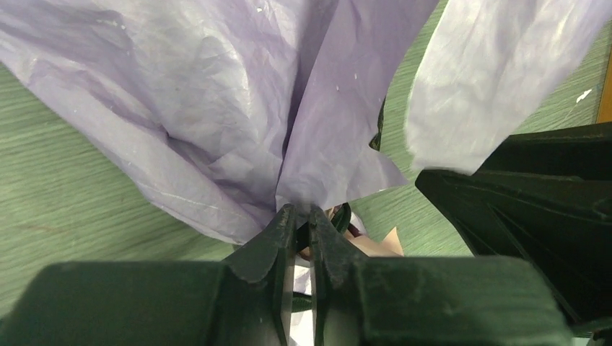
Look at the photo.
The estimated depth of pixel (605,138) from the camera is 11 cm.
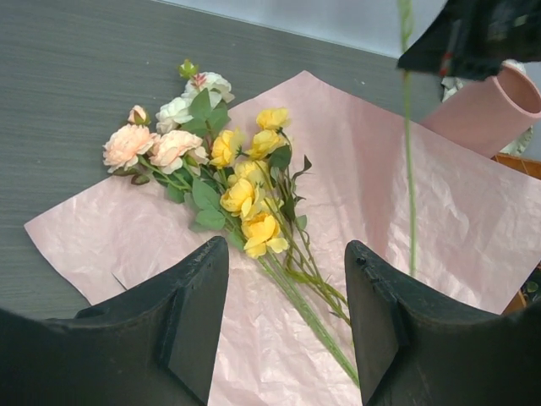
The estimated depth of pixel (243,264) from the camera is 49 cm.
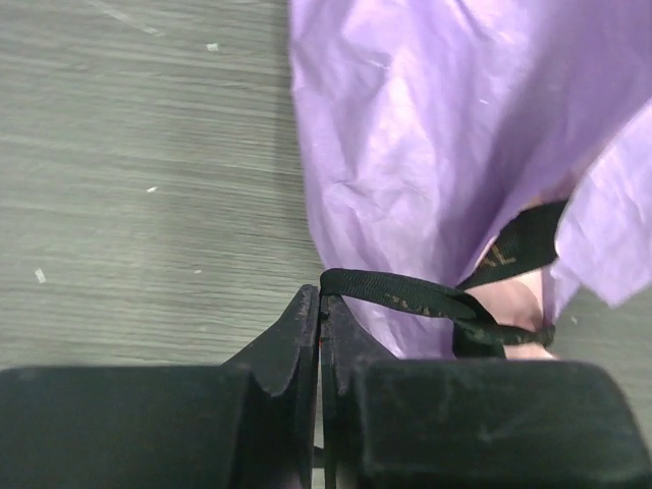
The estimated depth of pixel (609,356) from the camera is 25 cm.
